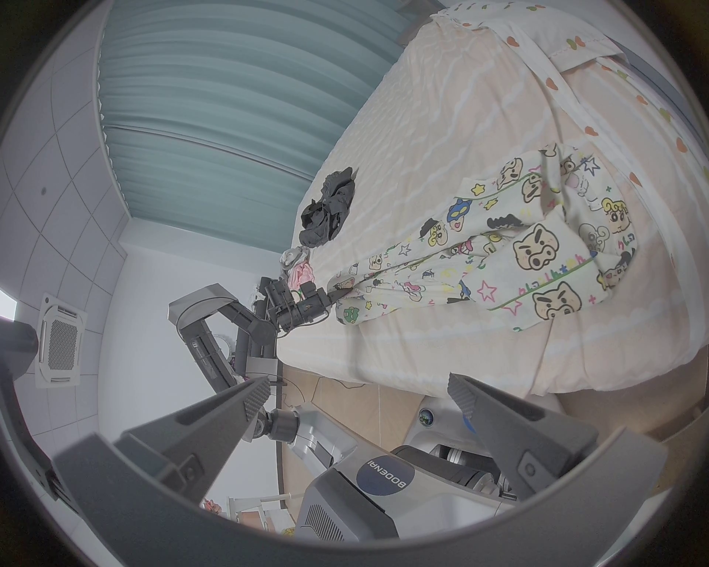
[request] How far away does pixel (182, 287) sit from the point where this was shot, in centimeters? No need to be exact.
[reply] Approximately 213 cm
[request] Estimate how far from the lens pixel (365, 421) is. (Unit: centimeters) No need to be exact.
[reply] Approximately 114 cm
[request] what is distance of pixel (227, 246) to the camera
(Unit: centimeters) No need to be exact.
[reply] Approximately 256 cm
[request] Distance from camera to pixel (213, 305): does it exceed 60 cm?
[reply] No
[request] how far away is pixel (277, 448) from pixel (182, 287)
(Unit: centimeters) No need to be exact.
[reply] Approximately 271 cm
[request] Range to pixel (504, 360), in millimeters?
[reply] Approximately 194 mm
